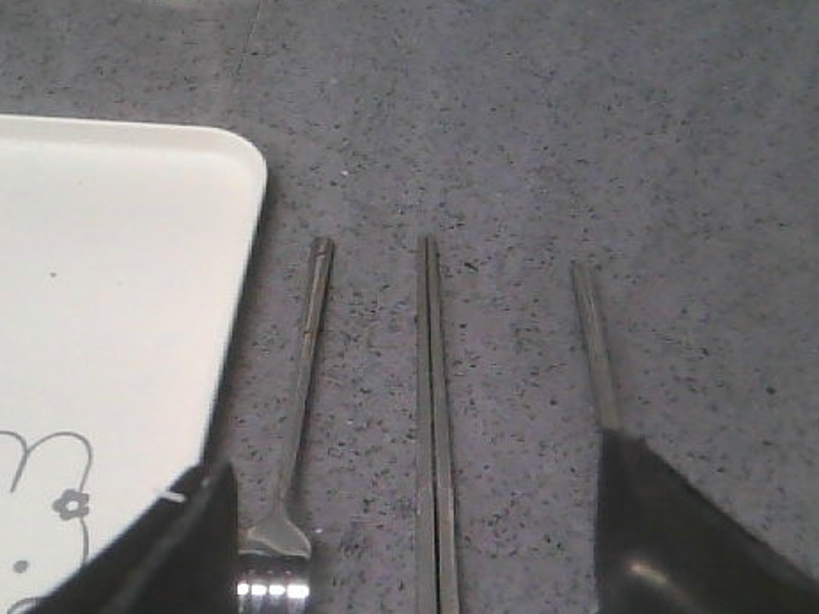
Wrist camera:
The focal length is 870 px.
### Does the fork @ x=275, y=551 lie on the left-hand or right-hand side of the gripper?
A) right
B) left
B) left

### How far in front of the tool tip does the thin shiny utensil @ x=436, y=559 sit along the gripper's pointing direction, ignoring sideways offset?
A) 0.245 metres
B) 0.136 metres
B) 0.136 metres

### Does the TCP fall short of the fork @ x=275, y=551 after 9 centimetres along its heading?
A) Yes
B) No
A) Yes

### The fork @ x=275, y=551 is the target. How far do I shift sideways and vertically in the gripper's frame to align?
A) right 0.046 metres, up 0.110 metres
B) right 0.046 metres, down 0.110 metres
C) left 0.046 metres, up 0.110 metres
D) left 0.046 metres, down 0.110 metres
D) left 0.046 metres, down 0.110 metres

